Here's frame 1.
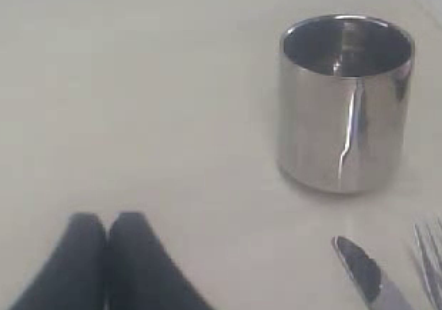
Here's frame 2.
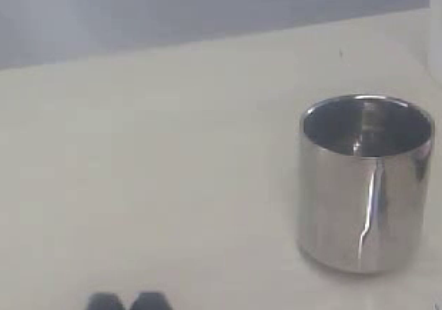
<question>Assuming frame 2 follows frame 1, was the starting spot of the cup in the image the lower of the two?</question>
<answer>no</answer>
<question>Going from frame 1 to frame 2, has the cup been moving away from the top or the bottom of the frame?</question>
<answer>the top</answer>
